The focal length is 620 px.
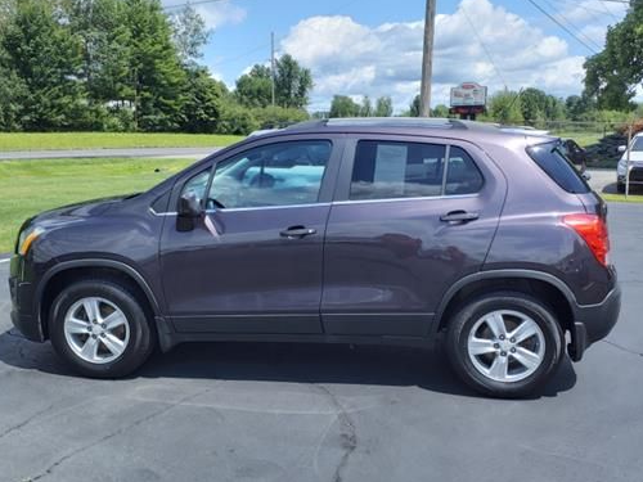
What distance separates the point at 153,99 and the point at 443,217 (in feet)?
206

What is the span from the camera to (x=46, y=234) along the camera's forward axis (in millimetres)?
4348

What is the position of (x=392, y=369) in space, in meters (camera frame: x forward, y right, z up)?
(4.49, 0.51, -0.92)

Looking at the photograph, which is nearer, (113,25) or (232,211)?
(232,211)

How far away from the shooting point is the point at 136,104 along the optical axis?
61.5m

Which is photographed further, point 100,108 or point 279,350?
point 100,108

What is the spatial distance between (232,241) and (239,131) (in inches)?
2593

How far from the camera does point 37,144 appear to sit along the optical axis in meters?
36.0

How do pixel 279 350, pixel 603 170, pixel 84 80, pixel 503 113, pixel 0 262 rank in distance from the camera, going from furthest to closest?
pixel 84 80
pixel 503 113
pixel 603 170
pixel 0 262
pixel 279 350

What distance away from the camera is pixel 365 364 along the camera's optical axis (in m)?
4.60

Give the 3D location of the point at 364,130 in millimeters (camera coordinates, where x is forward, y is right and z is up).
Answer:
(4153, 287, 735)

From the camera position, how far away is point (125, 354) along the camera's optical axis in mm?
4343

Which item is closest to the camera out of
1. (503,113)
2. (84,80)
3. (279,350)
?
(279,350)

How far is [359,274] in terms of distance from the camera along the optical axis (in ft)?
13.2

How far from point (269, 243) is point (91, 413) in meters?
1.53

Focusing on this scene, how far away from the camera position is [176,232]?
419cm

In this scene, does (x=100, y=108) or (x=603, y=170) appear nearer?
(x=603, y=170)

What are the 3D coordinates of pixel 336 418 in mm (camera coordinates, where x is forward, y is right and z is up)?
(3759, 89, -1068)

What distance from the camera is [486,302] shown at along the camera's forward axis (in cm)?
394

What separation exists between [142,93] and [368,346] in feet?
203

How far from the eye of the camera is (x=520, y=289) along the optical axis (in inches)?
158

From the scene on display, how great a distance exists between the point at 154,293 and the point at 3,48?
181ft

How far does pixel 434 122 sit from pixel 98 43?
199 feet
